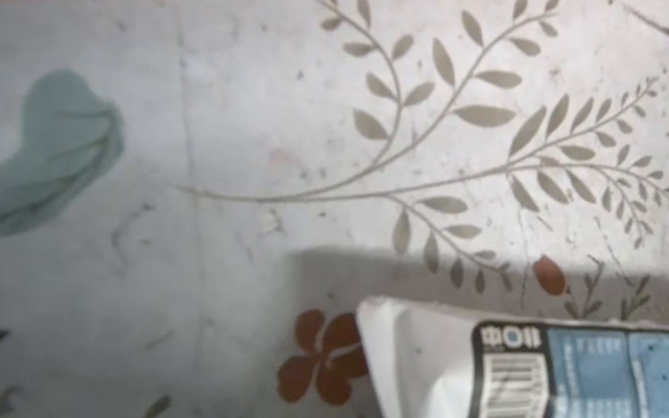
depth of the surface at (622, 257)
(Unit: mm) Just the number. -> 113
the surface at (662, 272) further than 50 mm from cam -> Yes.
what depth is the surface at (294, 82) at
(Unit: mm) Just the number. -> 101
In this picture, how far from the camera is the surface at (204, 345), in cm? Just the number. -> 9.7
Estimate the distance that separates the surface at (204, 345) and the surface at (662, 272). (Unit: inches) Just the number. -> 3.9
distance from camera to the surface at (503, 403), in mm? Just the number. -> 82
